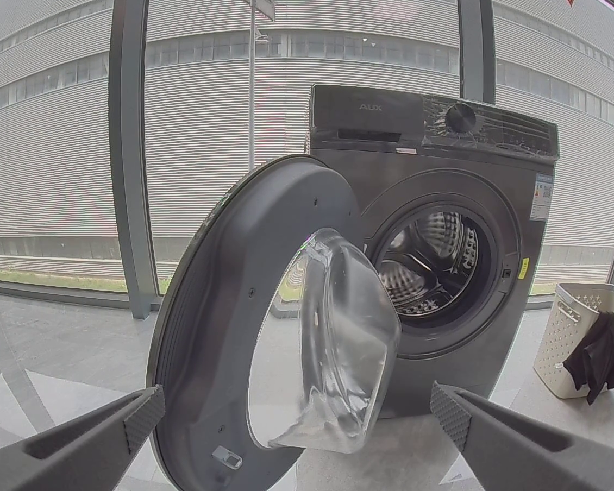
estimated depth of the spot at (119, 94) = 35.5 inches
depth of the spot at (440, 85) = 42.6 inches
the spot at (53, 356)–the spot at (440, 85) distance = 78.4 inches
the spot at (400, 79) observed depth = 42.3 inches
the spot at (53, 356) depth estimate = 32.8 inches
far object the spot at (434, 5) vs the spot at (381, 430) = the spot at (434, 5)
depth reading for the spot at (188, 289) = 7.4 inches
